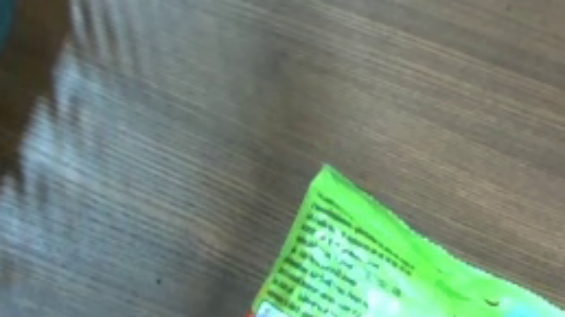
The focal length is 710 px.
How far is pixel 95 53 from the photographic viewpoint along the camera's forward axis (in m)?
0.351

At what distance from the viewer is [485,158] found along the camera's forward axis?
33.1cm

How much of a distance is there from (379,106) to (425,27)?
0.049m

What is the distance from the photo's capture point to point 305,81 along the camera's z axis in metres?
0.344

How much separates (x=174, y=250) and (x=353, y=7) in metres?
0.143

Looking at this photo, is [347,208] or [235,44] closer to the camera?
[347,208]

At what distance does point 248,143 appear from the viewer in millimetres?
337

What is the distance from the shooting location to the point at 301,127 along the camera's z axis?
1.109 ft

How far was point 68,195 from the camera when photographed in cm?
33.4

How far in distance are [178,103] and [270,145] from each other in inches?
1.84

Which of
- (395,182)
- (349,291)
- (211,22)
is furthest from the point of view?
(211,22)

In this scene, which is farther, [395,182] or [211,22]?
[211,22]

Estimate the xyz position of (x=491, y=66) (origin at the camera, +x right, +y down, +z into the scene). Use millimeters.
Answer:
(104, -46, 343)

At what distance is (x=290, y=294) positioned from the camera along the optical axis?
0.290m

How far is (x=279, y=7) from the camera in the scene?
354 millimetres

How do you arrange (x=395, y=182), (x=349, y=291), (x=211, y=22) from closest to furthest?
(x=349, y=291)
(x=395, y=182)
(x=211, y=22)

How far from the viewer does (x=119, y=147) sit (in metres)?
0.339

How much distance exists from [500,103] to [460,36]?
0.040m

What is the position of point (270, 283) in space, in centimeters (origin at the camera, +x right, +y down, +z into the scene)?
(-0.4, 5.0, 29.8)

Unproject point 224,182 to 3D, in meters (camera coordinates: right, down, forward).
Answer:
(-0.025, 0.010, 0.333)

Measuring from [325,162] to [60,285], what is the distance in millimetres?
123

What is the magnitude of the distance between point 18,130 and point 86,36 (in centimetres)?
5.2

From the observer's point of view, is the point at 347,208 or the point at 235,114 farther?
the point at 235,114
